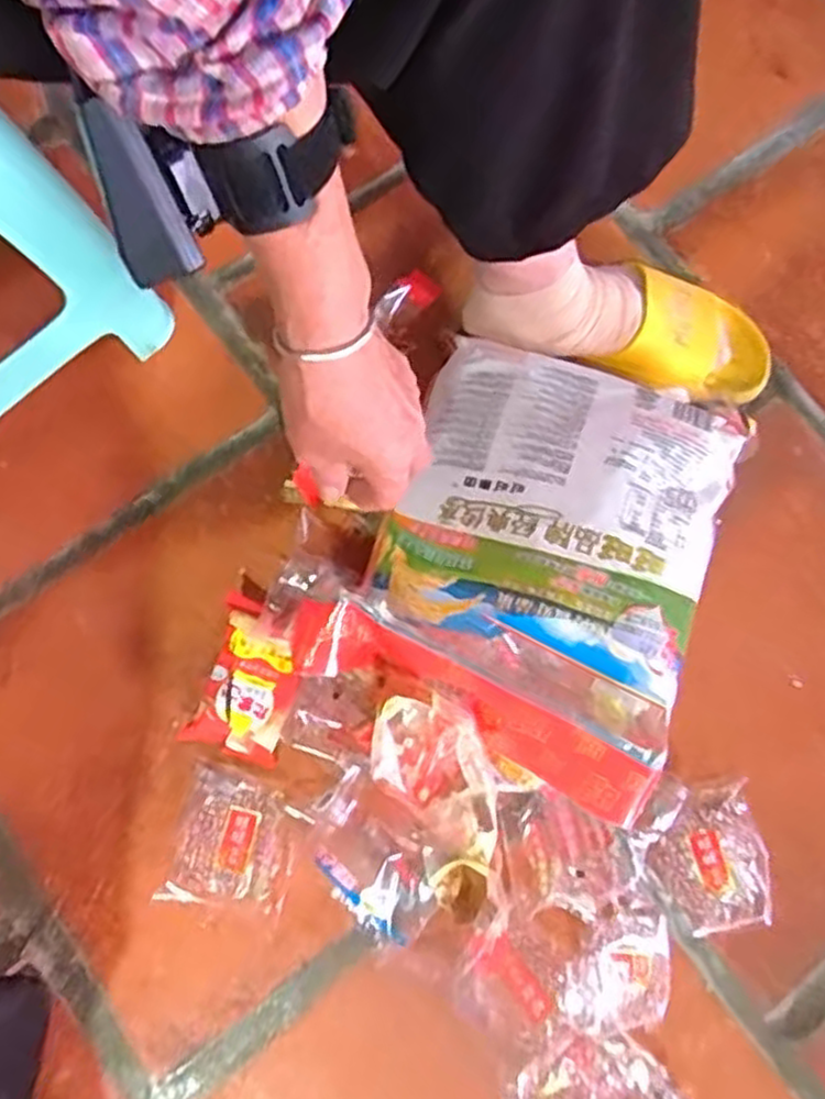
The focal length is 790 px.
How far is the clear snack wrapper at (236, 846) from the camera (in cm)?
54.0
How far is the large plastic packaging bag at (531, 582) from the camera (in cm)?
55.6
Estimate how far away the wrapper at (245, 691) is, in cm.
55.8
